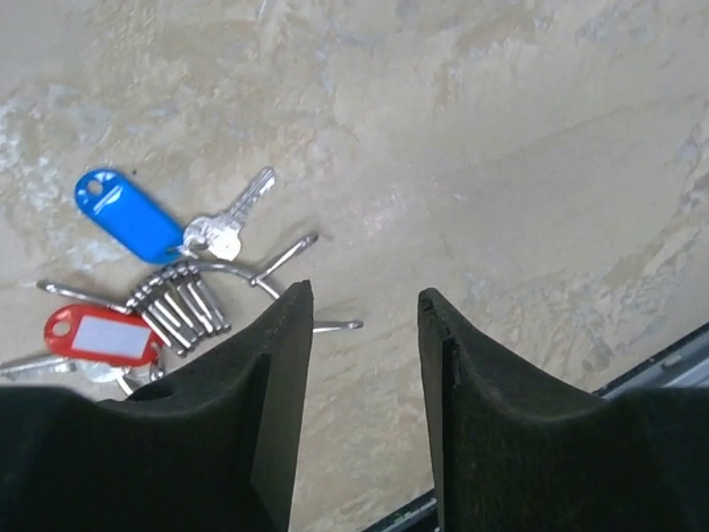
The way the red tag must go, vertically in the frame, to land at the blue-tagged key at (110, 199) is up.
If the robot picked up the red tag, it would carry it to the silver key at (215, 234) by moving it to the right in the frame.
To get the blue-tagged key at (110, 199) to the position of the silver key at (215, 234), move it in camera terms 3.7 cm to the right, 1.3 cm down and 2.2 cm forward.
